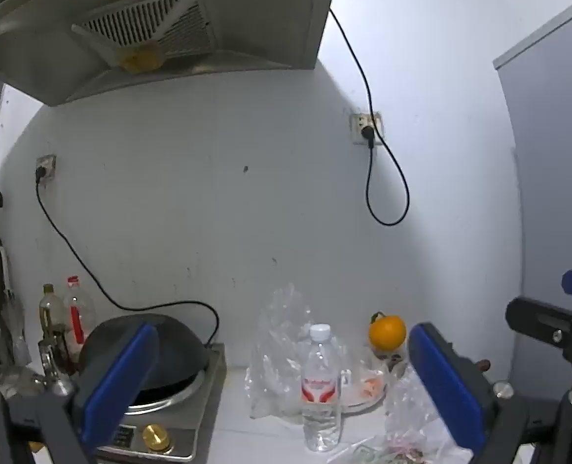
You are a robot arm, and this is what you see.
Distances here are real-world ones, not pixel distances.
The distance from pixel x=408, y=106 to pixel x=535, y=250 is 53.9cm.
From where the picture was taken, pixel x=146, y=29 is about 52.7cm away.
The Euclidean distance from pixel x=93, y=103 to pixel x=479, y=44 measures 137.9cm.
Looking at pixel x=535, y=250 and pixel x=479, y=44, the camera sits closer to pixel x=535, y=250.
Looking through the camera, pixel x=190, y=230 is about 76.9cm away.
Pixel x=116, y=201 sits 76.1cm from the camera.
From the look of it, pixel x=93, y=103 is 75.9cm from the camera.
